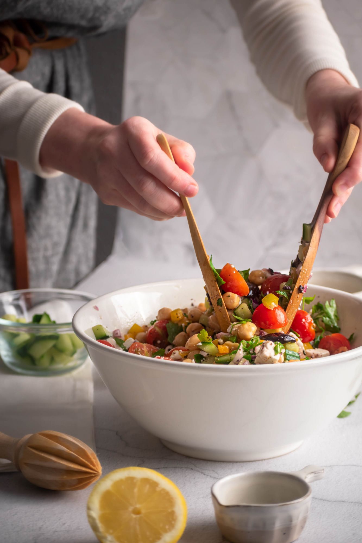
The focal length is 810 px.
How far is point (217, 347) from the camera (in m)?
0.70
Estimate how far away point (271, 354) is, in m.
0.65
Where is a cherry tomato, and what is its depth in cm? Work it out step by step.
Position in the image: (269, 317)
Edges: (252, 315), (287, 318)
Span in pixels = sqrt((287 - 252)^2 + (318 - 315)^2) = 35 px
Real span ≈ 3.0 cm
Distance from the camera = focal length * real span / span in pixels = 810 * 3.0 / 35 = 69.4 cm
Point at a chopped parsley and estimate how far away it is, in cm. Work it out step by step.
Position in the image: (216, 273)
Edges: (210, 256), (221, 285)
Span in pixels = sqrt((221 - 210)^2 + (285 - 256)^2) = 31 px
Real span ≈ 2.8 cm
Distance from the camera = focal length * real span / span in pixels = 810 * 2.8 / 31 = 73.2 cm
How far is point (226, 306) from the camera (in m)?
0.74
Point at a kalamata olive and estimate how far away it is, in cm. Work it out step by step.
Position in the image: (279, 337)
Edges: (262, 336), (294, 339)
Span in pixels = sqrt((294 - 262)^2 + (339 - 336)^2) = 32 px
Real span ≈ 2.7 cm
Distance from the camera = focal length * real span / span in pixels = 810 * 2.7 / 32 = 68.3 cm
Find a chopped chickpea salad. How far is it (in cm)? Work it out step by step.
Position in the image: (244, 331)
Edges: (94, 335), (337, 318)
Span in pixels = sqrt((337 - 94)^2 + (335 - 318)^2) = 244 px
Real span ≈ 22.5 cm
Distance from the camera = focal length * real span / span in pixels = 810 * 22.5 / 244 = 74.7 cm
